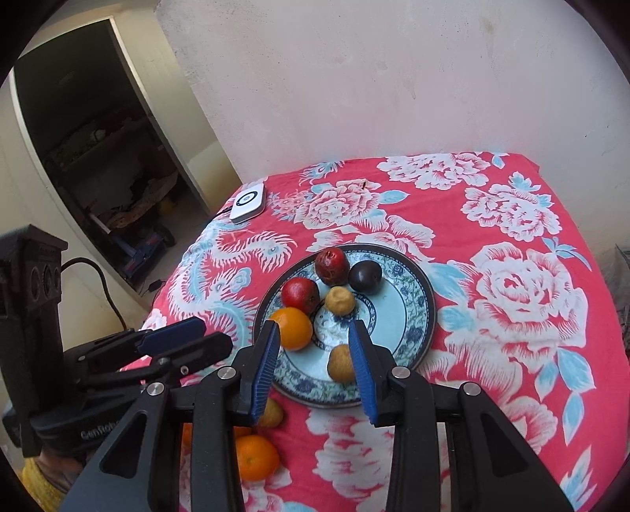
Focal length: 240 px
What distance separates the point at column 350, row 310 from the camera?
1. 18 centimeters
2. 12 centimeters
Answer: 1.
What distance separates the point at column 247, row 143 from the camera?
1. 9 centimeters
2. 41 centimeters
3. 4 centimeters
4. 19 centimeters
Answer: 2.
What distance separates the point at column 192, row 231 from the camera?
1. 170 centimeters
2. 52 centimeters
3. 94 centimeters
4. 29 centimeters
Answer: 1.
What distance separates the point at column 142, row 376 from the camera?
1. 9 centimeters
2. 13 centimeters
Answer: 1.
